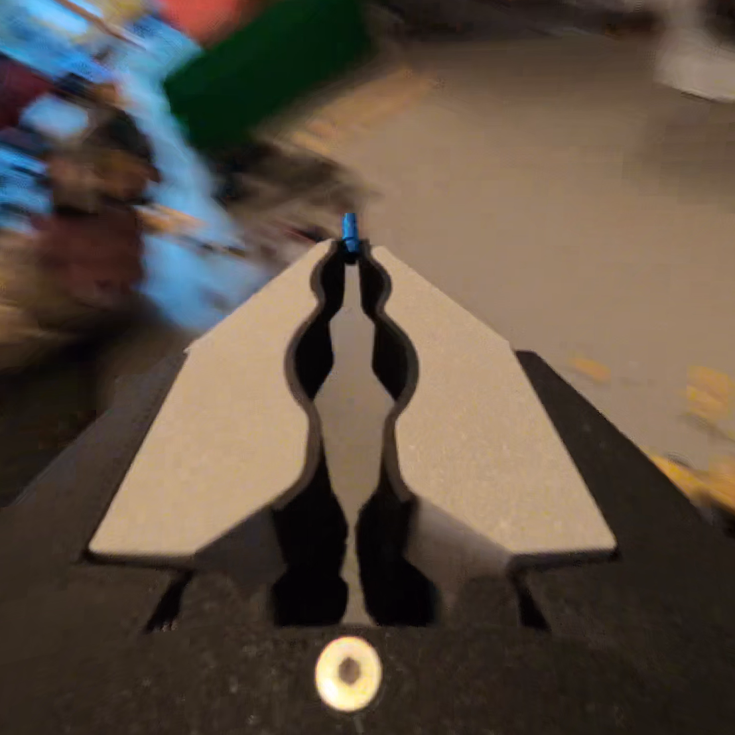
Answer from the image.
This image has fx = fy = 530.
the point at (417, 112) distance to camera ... 0.486m
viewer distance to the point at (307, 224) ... 0.440m
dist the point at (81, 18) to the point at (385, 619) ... 4.089m
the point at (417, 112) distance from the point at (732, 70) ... 0.261m
